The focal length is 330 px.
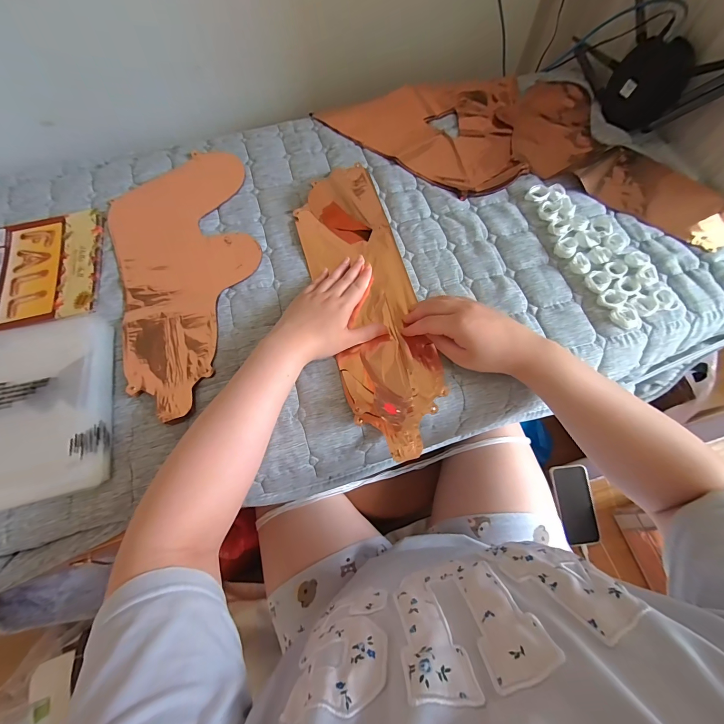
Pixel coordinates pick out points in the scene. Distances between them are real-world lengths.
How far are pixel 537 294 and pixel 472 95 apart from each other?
1.498ft

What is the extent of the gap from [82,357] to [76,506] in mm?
176

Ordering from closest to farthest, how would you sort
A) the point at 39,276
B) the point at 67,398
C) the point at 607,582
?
the point at 607,582 < the point at 67,398 < the point at 39,276

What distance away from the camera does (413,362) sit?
414 millimetres

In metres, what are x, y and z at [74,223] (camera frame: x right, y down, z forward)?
(-0.447, -0.215, 0.510)

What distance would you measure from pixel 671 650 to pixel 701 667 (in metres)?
0.01

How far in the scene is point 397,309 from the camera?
1.461 feet

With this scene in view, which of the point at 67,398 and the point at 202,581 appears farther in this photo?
the point at 67,398

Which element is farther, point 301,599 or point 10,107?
point 10,107

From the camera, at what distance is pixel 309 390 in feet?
1.33

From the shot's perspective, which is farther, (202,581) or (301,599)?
(301,599)

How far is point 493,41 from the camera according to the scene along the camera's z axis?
635 mm

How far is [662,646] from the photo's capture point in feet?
0.63

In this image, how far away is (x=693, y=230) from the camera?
0.50 m

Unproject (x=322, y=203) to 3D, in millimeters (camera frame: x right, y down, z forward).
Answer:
(-61, -245, 507)

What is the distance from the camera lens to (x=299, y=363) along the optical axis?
0.38 m

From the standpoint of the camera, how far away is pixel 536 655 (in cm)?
20.8

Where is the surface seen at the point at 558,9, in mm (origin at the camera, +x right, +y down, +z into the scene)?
(383, -687, 639)

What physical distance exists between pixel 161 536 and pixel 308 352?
0.725 feet

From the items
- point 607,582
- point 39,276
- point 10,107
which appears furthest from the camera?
point 10,107

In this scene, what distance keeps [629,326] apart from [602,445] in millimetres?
175

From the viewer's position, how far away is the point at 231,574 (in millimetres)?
614

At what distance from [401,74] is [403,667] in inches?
35.86
